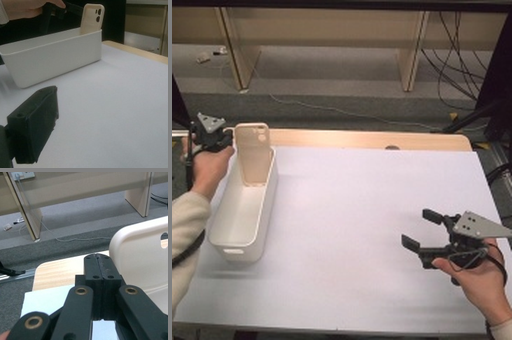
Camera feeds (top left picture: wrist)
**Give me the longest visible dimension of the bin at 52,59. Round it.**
0.26 metres

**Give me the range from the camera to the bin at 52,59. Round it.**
0.39 metres

